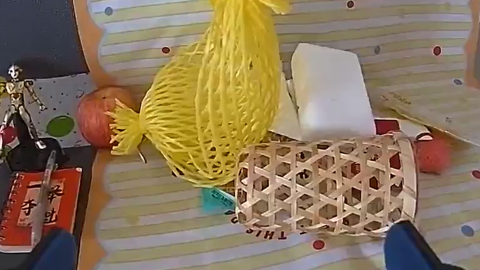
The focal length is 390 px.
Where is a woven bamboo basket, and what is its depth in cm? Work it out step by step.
Location: (332, 186)
Endpoints: (322, 141), (329, 232)
Apparent size = √((329 - 322)² + (232 - 141)²) = 91 px
Physical size ≈ 6.9 cm
Depth = focal length · physical size / apparent size = 390 · 6.9 / 91 = 29.6 cm
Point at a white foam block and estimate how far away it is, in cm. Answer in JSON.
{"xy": [329, 87], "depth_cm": 35.9}
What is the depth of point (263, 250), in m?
0.309
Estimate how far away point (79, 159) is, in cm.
43.2
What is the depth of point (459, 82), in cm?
54.5
